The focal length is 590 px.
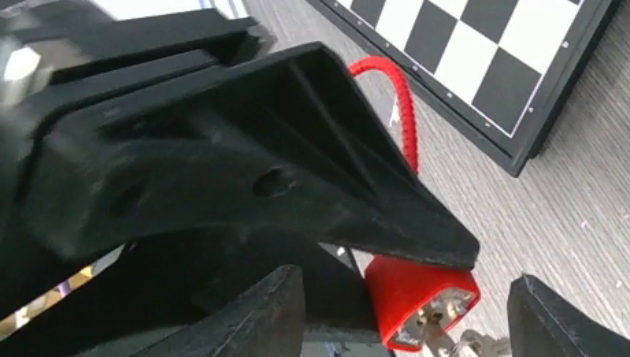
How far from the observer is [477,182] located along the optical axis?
0.343 metres

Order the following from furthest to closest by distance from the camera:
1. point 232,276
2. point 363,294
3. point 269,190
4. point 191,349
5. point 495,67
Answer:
point 495,67, point 363,294, point 232,276, point 269,190, point 191,349

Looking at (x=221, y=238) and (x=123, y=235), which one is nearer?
(x=123, y=235)

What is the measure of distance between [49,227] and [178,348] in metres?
0.032

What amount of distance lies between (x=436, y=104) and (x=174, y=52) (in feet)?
0.747

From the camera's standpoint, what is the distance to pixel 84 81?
0.111 meters

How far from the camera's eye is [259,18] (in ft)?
1.930

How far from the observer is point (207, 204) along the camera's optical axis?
0.123m

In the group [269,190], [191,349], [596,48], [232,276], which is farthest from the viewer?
[596,48]

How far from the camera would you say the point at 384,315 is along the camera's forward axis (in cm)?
18.4

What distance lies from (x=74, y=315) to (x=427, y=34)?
0.887ft

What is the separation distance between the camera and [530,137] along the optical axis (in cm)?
28.4

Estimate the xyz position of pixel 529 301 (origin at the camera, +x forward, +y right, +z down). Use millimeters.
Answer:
(112, 43, 24)

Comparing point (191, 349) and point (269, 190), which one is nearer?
point (191, 349)

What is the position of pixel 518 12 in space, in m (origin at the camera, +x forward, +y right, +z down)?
(0.296, 0.105, -0.085)

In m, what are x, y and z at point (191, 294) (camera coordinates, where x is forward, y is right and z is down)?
(0.162, -0.032, 0.031)

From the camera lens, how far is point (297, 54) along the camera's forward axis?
163 millimetres

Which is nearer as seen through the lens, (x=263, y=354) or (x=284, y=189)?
(x=263, y=354)

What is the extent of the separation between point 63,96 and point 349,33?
1.100ft

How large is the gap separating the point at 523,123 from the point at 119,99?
22.8 centimetres

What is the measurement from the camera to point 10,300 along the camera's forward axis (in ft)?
0.421

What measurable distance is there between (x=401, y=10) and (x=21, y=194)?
1.005 ft

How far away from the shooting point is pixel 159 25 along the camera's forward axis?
0.474 feet
